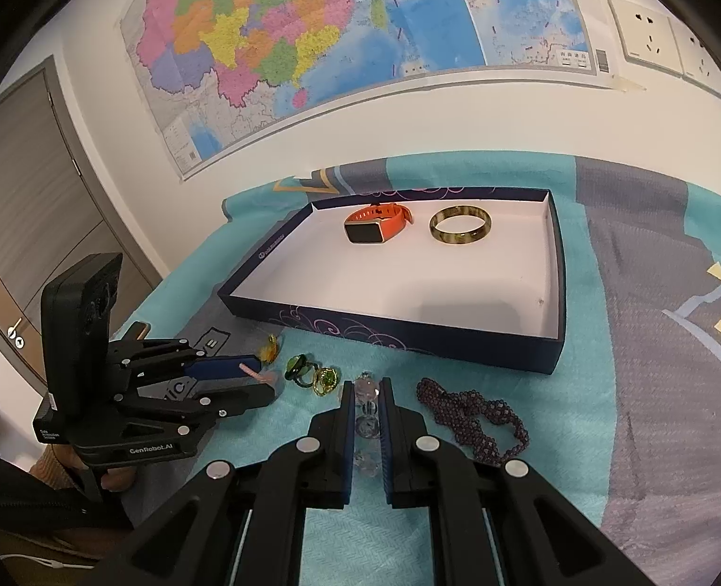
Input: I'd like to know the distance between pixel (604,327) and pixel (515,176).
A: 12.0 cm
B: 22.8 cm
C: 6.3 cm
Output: B
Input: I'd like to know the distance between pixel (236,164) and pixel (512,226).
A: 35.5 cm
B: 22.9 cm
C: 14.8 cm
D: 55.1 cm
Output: D
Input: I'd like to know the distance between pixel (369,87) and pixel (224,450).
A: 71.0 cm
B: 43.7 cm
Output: B
